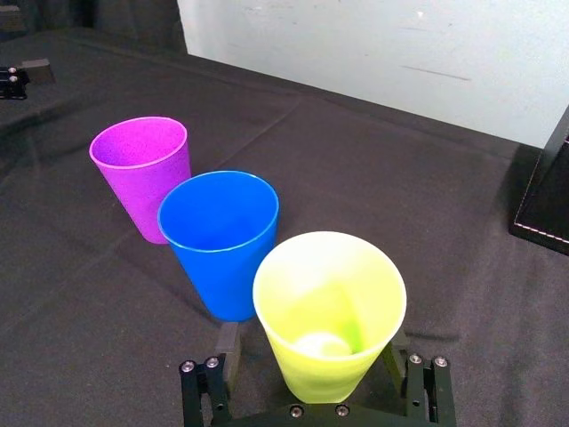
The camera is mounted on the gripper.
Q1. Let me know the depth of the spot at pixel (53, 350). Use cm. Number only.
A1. 21.5

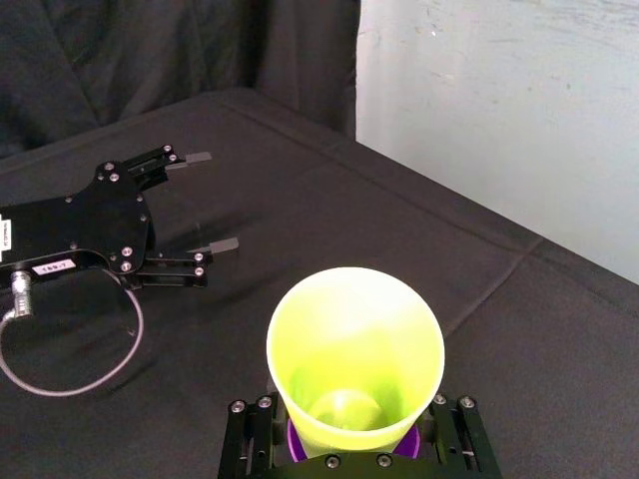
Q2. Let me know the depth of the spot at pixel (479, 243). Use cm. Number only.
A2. 39.5

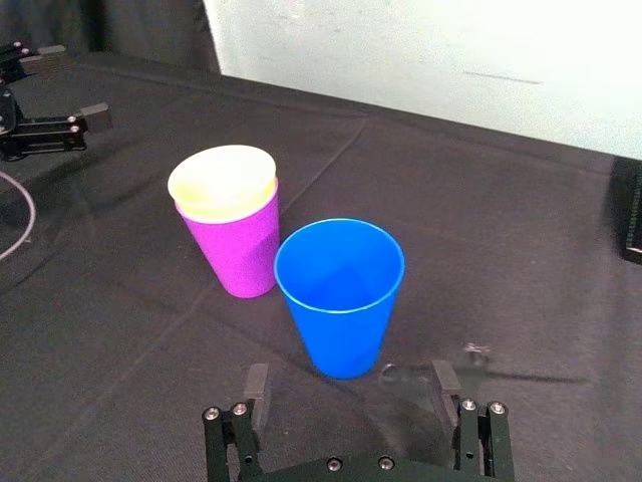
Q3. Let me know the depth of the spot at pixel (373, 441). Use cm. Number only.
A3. 21.2

